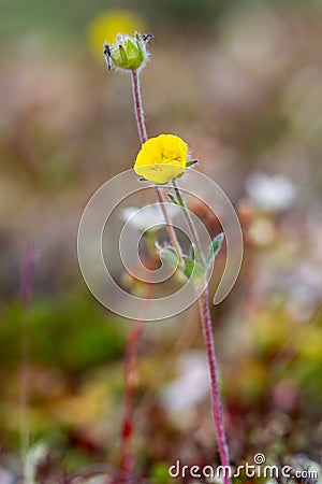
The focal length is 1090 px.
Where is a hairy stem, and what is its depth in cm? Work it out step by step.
Pixel: (203, 297)
Opposite edges: (135, 71), (229, 481)
Span in pixels = √((229 - 135)² + (481 - 71)²) = 421 px
Actual span ≈ 10.3 cm
Depth = focal length · actual span / span in pixels = 1090 · 10.3 / 421 = 26.7 cm
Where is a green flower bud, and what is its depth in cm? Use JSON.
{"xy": [129, 52], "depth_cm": 26.4}
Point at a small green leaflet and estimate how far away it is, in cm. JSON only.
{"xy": [215, 247], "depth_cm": 26.5}
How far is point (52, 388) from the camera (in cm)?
39.5
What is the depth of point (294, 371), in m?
0.389
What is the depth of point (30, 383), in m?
0.397
